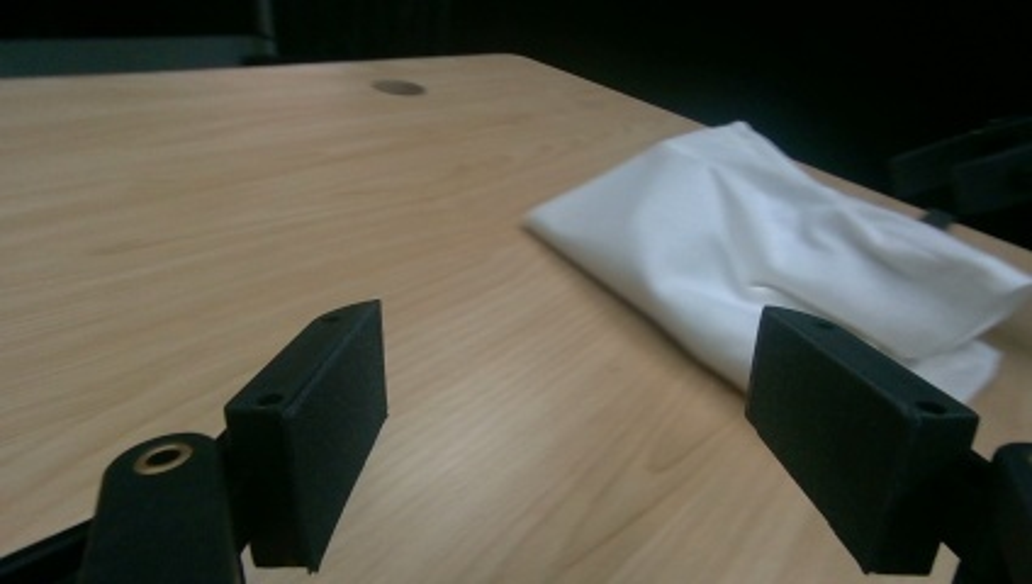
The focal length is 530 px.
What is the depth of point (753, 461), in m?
0.19
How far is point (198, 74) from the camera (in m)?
0.44
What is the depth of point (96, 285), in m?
0.21
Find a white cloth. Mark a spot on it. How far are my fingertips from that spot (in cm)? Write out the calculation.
Where the fingertips would meet: pixel (564, 323), depth ≈ 11.2 cm
White cloth: pixel (704, 227), depth ≈ 26.9 cm
Ahead = object depth - fingertip depth = 26.9 - 11.2 = 15.7 cm
Right of the fingertips ≈ 8.7 cm
Down from the fingertips ≈ -4.0 cm
Distance = √(ahead² + right² + down²) = √(15.7² + 8.7² + (-4.0)²) = 18.4 cm
